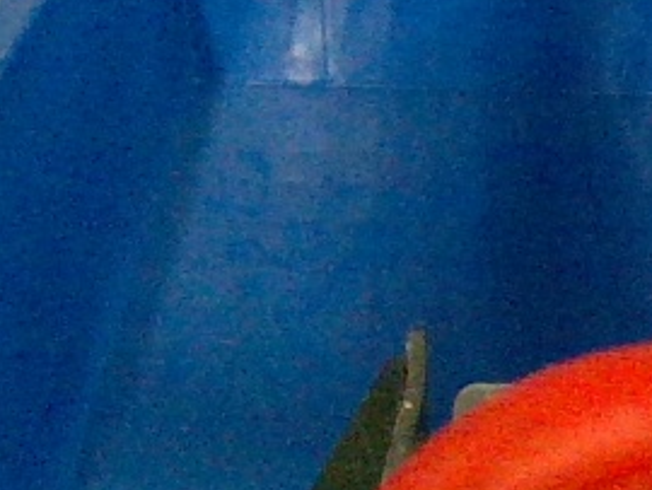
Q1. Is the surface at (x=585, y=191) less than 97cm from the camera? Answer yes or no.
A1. yes

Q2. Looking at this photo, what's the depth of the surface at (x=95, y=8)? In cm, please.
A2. 44.9cm

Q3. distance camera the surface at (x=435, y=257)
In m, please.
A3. 0.519m

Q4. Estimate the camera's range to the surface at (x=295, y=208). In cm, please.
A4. 54.9cm

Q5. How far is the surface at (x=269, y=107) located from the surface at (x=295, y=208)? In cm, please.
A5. 9.5cm

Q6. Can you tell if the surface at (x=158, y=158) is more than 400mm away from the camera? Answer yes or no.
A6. yes

